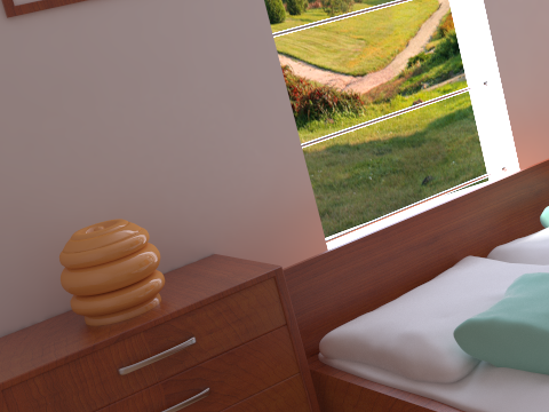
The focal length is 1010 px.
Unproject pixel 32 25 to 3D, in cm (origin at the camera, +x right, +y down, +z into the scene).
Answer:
(-66, -49, 283)

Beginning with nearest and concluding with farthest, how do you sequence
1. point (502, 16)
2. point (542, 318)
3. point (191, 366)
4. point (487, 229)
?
point (542, 318) < point (191, 366) < point (487, 229) < point (502, 16)

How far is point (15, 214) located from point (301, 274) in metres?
0.82

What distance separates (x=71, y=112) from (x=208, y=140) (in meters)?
0.43

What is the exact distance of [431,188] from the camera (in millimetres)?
6004

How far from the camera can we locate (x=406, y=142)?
5.92 metres

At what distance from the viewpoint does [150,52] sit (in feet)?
9.86

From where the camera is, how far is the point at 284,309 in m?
2.79

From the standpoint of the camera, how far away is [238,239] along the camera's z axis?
317 cm

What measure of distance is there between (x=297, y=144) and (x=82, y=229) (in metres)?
0.82

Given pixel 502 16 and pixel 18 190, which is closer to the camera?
pixel 18 190

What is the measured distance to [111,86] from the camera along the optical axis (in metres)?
2.95

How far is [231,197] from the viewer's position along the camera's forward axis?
124 inches

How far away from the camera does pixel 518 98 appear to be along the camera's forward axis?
12.2 feet

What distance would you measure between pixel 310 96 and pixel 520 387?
3.51 meters

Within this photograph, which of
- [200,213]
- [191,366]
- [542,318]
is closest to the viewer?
[542,318]

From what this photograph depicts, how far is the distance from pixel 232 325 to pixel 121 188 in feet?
1.84

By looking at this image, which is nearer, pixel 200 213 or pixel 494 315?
pixel 494 315

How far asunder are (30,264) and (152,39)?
28.9 inches

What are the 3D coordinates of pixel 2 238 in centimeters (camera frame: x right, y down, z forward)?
(-73, 9, 282)

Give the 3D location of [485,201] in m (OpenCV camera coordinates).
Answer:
(0.70, -0.01, 3.34)

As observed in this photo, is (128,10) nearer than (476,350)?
No

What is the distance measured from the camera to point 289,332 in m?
2.80
